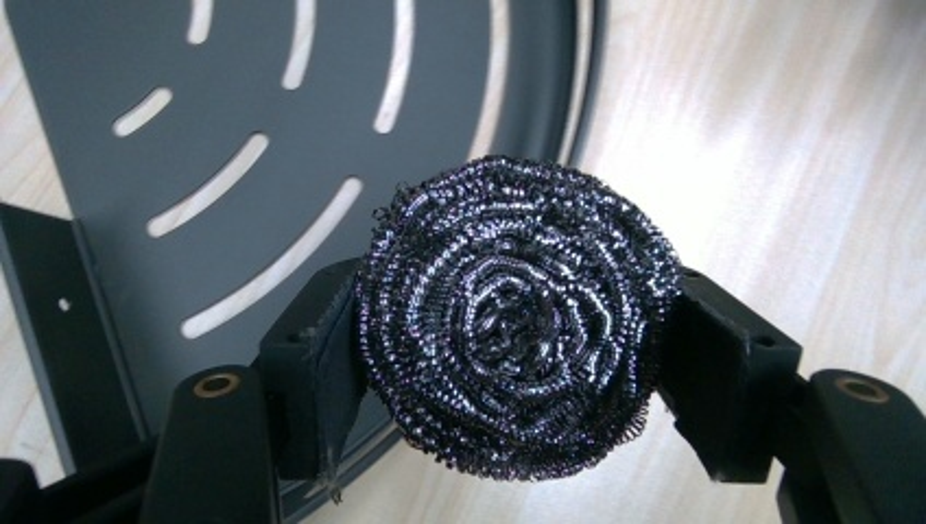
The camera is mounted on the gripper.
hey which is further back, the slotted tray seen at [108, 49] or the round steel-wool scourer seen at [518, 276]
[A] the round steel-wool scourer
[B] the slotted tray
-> B
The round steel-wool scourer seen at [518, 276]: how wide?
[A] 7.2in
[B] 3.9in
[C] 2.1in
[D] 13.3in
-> C
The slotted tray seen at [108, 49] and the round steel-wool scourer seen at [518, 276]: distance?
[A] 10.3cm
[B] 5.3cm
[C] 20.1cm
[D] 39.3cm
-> C
